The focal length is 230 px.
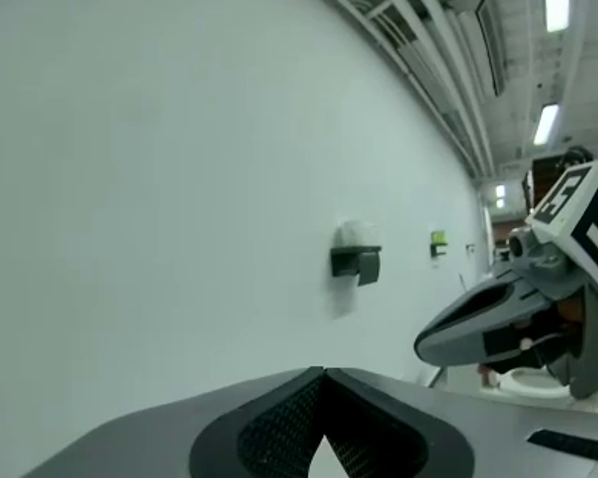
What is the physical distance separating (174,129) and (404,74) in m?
1.875

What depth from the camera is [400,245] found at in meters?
1.144

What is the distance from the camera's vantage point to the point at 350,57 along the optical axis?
1.033 metres

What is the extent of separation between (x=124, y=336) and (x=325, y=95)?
3.213ft

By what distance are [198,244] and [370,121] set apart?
101.1 cm

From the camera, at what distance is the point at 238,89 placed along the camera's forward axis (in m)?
0.576

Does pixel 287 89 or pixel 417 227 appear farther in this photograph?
pixel 417 227

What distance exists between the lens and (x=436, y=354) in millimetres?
142

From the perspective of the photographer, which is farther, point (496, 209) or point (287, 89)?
point (496, 209)

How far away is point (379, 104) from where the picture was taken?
1.184 meters

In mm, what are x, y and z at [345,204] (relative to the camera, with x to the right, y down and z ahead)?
(172, -129, 845)

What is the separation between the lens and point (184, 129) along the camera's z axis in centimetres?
47.4

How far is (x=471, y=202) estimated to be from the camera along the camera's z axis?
11.436 feet

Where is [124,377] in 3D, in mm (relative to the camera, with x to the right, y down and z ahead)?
(-328, 249, 337)

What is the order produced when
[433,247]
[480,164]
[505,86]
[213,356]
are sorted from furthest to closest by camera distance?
[480,164]
[505,86]
[433,247]
[213,356]

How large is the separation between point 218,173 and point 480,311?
54.1cm

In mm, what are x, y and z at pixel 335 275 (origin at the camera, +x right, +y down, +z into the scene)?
(119, 120, 755)

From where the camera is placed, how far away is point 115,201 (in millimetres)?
374

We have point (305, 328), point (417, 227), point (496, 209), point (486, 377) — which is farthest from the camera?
point (496, 209)

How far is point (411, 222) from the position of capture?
1279mm

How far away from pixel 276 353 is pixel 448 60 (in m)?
2.278

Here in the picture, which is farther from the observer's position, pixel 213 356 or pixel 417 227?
pixel 417 227

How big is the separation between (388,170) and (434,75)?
137.3 centimetres
